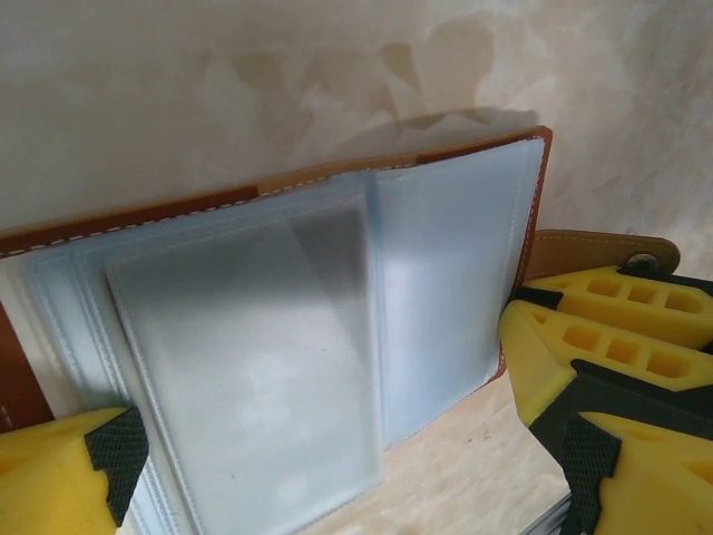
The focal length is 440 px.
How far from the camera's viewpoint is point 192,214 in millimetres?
90

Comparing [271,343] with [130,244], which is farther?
[271,343]

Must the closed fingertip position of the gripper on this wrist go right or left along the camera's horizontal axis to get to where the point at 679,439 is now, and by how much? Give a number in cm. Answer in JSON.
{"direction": "right", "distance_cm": 5.7}

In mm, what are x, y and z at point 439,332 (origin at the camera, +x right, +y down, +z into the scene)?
(28, 19, 138)

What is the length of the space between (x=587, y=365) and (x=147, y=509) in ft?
0.41

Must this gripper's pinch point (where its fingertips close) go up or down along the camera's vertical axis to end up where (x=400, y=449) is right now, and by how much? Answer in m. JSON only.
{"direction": "down", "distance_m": 0.035}

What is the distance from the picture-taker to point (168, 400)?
0.09 m

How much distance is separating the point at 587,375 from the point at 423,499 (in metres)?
0.11

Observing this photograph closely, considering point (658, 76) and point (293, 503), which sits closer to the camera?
point (293, 503)

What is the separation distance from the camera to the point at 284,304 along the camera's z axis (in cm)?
10.1

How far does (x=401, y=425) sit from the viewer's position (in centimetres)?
14.6

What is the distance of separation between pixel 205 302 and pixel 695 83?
9.33 inches

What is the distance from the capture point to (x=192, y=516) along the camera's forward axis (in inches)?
4.26

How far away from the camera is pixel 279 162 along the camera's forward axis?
0.10 meters

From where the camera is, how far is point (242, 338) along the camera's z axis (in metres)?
0.10

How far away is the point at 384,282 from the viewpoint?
4.59 inches

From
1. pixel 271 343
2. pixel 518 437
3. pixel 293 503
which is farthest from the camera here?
pixel 518 437

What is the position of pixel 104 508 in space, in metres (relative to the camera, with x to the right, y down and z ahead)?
(-0.046, 0.044, 0.081)

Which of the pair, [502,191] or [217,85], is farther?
[502,191]

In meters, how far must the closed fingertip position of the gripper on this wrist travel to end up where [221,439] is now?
0.03

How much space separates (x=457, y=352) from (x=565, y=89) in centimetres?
9.6

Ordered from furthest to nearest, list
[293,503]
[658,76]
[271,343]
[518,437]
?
[518,437] → [658,76] → [293,503] → [271,343]

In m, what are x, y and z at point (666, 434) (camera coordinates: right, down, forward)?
(0.057, 0.029, 0.078)

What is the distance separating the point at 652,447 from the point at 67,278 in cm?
10.6

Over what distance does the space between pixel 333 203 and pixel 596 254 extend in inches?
4.60

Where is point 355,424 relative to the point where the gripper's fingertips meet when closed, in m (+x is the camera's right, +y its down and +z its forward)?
(0.001, 0.011, 0.035)

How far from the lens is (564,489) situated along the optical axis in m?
0.32
